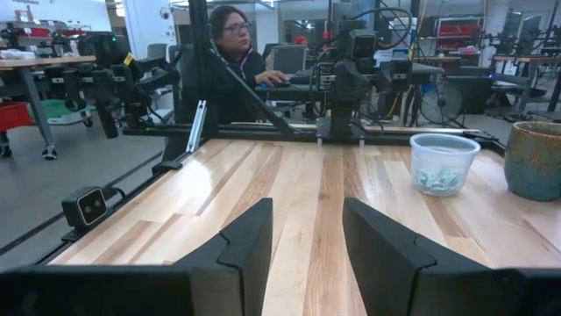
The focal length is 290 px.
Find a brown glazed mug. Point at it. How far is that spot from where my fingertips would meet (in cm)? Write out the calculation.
Where the fingertips would meet: at (308, 207), depth ≈ 10.9 cm
Brown glazed mug: at (532, 154), depth ≈ 44.0 cm
Forward = object depth - fingertip depth = 44.0 - 10.9 = 33.1 cm
Right of the fingertips ≈ 38.3 cm
Down from the fingertips ≈ -2.5 cm
Total distance = √(forward² + right² + down²) = √(33.1² + 38.3² + (-2.5)²) = 50.7 cm
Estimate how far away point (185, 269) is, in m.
0.036
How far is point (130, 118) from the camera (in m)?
0.850
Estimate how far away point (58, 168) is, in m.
2.768
